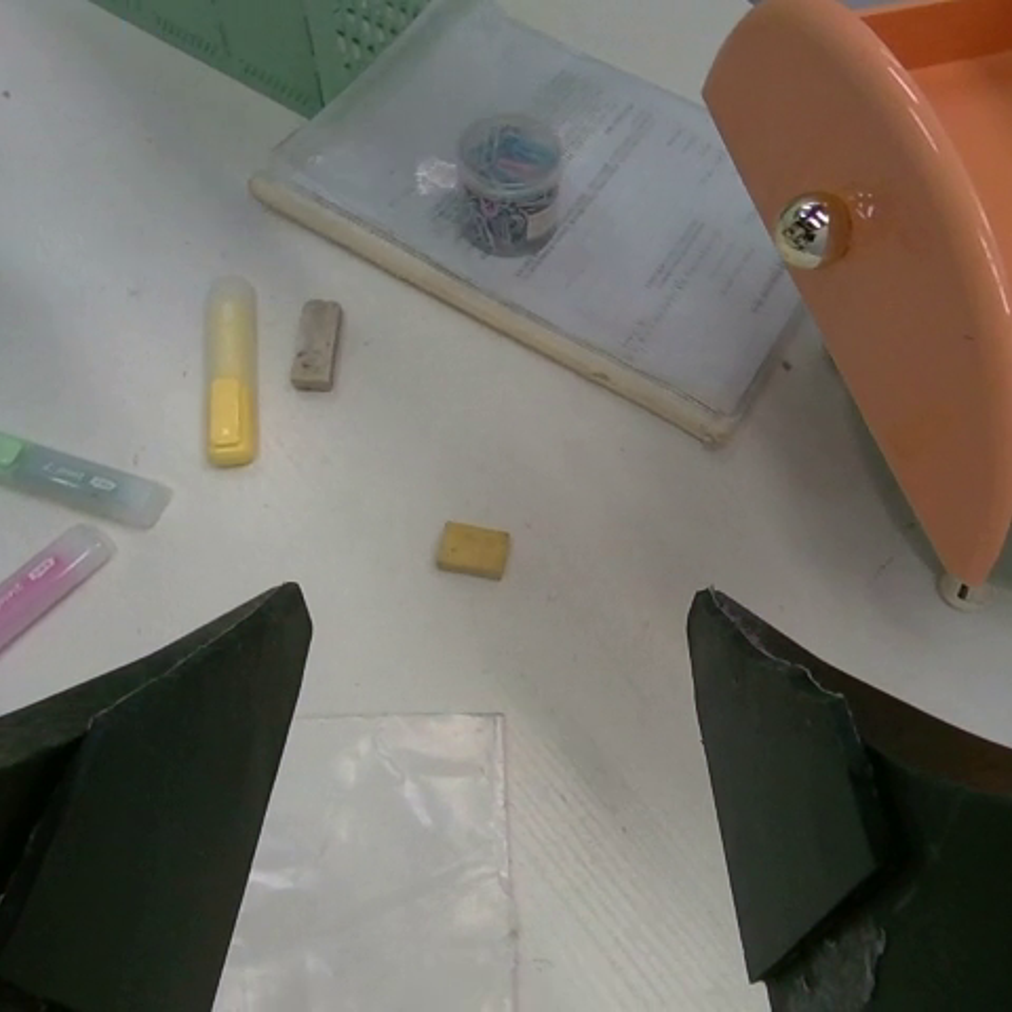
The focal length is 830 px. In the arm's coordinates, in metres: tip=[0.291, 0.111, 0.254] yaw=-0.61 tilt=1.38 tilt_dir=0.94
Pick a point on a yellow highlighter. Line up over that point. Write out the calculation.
Yellow highlighter: pixel (232, 327)
Going straight down, the gripper lands at: (477, 813)
Error right in the image ≈ -0.142 m
Error up in the image ≈ 0.248 m
Image right, in the arm's axes = (cos(yaw), sin(yaw)) = (cos(-0.61), sin(-0.61)) = (0.820, -0.573)
Image up, in the arm's axes = (-sin(yaw), cos(yaw)) = (0.573, 0.820)
Move = error right × image right + error up × image up = -0.142 × (0.820, -0.573) + 0.248 × (0.573, 0.820) = (0.026, 0.285) m
New position = tip + move = (0.291, 0.111) + (0.026, 0.285) = (0.317, 0.396) m
Distance to move = √(0.026² + 0.285²) = 0.286 m
Already lined up (within 0.02 m)? 0.286 ≥ 0.02, so no
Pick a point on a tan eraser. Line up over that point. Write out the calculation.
Tan eraser: pixel (323, 317)
Going straight down, the gripper lands at: (477, 813)
Error right in the image ≈ -0.094 m
Error up in the image ≈ 0.258 m
Image right, in the arm's axes = (cos(yaw), sin(yaw)) = (cos(-0.61), sin(-0.61)) = (0.820, -0.573)
Image up, in the arm's axes = (-sin(yaw), cos(yaw)) = (0.573, 0.820)
Move = error right × image right + error up × image up = -0.094 × (0.820, -0.573) + 0.258 × (0.573, 0.820) = (0.071, 0.265) m
New position = tip + move = (0.291, 0.111) + (0.071, 0.265) = (0.362, 0.376) m
Distance to move = √(0.071² + 0.265²) = 0.274 m
Already lined up (within 0.02 m)? 0.274 ≥ 0.02, so no
